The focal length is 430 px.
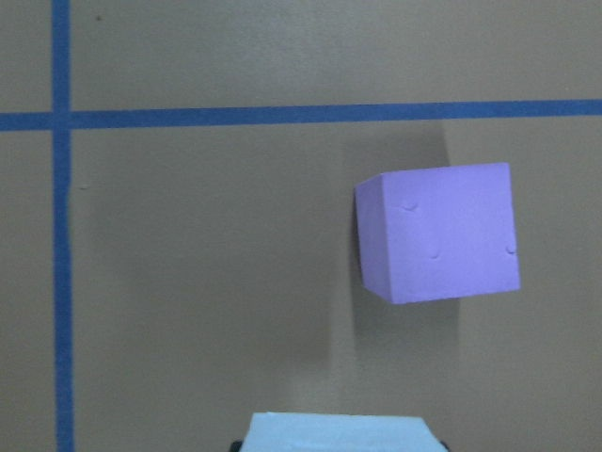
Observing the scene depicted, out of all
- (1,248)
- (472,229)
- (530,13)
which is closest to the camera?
(472,229)

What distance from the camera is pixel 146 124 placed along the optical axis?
0.758ft

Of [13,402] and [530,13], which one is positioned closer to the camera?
[13,402]

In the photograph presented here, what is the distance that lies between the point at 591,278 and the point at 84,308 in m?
0.286

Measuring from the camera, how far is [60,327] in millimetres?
227

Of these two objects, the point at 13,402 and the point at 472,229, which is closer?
the point at 472,229

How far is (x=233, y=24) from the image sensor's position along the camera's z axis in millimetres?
235

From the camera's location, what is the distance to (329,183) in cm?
23.9

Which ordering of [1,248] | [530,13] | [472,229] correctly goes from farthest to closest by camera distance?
[530,13]
[1,248]
[472,229]

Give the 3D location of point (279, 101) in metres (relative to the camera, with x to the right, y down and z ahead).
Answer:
(-0.012, -0.067, 0.237)

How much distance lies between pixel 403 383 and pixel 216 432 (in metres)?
0.106

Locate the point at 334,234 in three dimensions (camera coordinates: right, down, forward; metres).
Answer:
(0.018, 0.005, 0.238)

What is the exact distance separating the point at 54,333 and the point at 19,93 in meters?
0.127

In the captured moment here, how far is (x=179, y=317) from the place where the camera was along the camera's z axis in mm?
233

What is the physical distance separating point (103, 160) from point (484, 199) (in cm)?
18.9

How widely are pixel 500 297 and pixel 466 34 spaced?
15.1 cm

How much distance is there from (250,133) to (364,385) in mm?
153

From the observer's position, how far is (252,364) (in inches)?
9.29

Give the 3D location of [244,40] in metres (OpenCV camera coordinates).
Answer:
(-0.031, -0.100, 0.236)

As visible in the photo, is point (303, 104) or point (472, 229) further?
point (303, 104)

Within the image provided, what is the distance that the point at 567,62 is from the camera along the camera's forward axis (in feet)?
0.828

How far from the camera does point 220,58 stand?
0.769 ft

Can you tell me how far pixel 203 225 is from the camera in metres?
0.234
